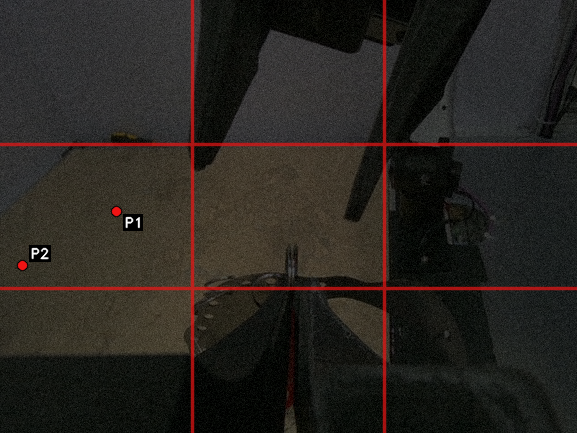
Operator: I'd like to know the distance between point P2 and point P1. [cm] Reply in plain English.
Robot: ~16.1 cm
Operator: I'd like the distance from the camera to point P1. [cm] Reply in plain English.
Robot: Maybe 71.7 cm.
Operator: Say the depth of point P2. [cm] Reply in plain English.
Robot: It's roughly 64.1 cm from the lens.
